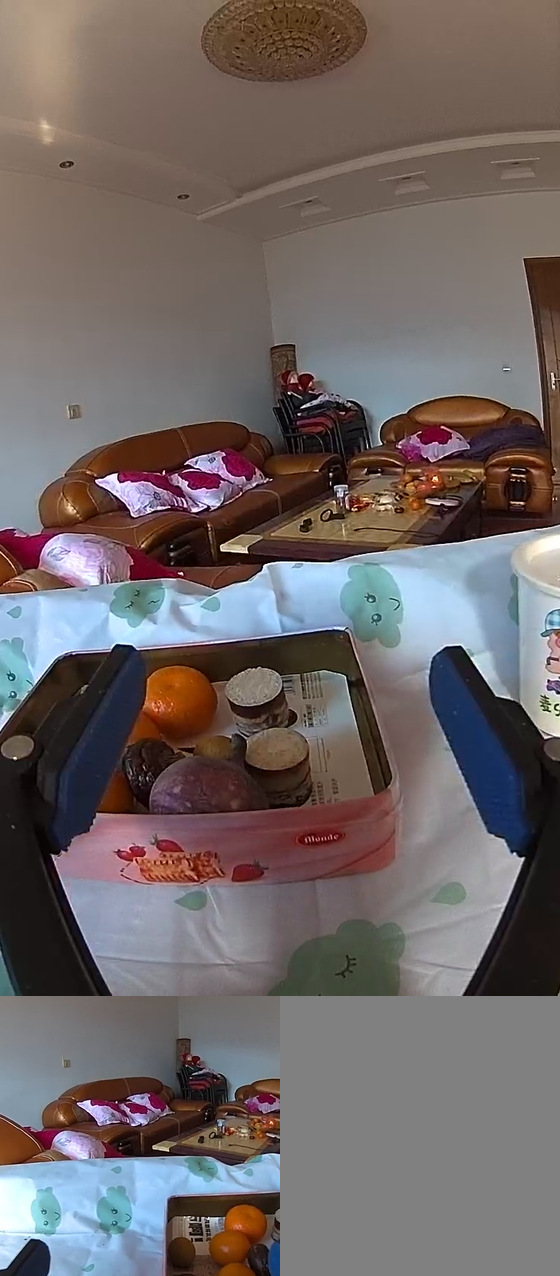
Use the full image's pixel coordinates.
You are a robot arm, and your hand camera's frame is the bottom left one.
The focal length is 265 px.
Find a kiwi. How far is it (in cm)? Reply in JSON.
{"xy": [182, 1252], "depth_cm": 23.9}
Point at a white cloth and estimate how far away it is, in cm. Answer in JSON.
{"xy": [80, 1260], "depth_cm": 25.8}
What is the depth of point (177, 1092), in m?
4.380
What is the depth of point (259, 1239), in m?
0.256
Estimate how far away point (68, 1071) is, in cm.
270.7
